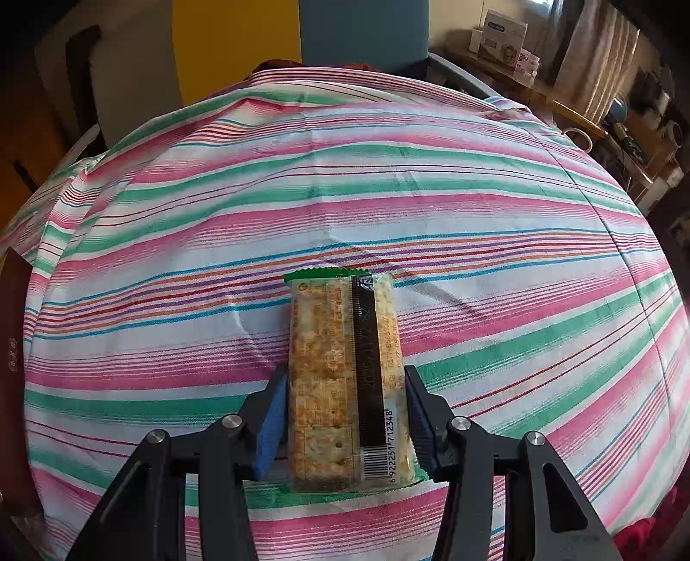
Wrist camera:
**Question:** How wide do my fingers need to spread to hold the cracker packet at (345, 380)?
**Answer:** 48 mm

**Question:** the depth at the cracker packet at (345, 380)?
**Answer:** 103 mm

